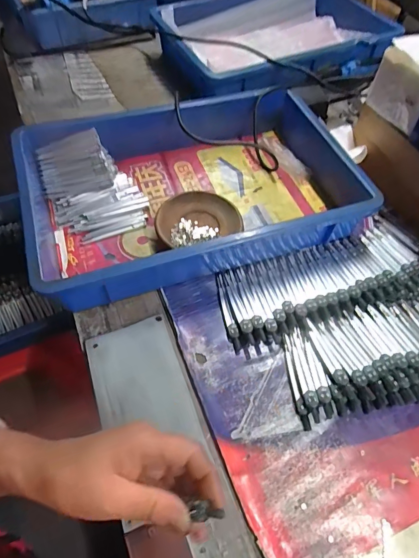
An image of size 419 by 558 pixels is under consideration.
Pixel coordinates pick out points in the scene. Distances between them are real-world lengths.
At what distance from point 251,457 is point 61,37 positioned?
0.849 meters

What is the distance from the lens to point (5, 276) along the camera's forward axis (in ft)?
2.083

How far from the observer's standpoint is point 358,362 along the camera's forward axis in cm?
39.5

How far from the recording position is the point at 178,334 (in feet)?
1.417

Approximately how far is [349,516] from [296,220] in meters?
0.316

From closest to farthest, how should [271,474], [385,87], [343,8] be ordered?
[271,474], [385,87], [343,8]

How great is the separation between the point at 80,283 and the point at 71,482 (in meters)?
0.197

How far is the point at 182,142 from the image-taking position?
0.600 meters

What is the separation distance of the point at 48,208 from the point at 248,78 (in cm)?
39.4

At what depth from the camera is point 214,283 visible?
479 mm

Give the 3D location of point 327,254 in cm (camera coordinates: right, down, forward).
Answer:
(16.4, -3.3, 50.0)

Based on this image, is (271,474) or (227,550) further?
(271,474)

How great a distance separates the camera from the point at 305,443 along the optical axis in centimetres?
36.8

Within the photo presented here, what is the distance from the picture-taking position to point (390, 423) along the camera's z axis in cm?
38.2

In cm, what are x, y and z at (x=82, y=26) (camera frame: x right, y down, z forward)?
(-24.5, -48.9, 73.6)

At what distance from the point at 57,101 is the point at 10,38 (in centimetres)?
19.1

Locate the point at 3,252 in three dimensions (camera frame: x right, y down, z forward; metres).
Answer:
(-0.340, -0.042, 0.620)

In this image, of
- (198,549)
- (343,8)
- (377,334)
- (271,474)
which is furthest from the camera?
(343,8)

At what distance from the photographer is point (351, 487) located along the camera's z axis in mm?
348

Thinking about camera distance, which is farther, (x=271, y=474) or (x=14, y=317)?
(x=14, y=317)

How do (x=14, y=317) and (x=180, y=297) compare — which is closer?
(x=180, y=297)

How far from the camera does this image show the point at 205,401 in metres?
0.390

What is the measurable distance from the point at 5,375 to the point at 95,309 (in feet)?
1.007
